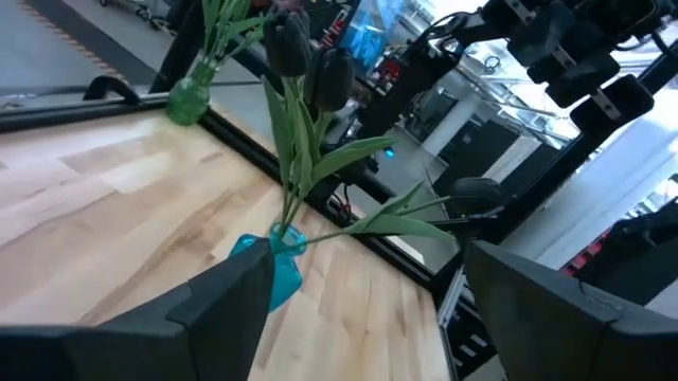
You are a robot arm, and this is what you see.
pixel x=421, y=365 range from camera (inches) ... 22
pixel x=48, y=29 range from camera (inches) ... 94
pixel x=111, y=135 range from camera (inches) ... 21
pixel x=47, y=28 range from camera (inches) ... 94
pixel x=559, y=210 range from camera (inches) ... 153
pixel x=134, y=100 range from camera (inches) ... 24
